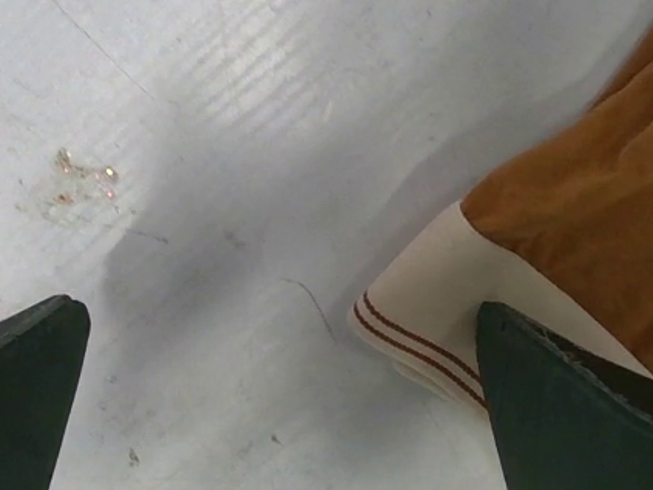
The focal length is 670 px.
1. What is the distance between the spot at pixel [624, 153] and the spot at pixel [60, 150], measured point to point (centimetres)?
12.4 cm
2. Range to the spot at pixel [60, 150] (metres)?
0.153 m
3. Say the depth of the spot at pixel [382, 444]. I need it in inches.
6.7 in
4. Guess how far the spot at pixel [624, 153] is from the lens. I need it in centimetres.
14.0 cm
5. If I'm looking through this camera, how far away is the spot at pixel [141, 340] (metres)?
0.165 m
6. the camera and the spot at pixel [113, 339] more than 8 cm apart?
yes
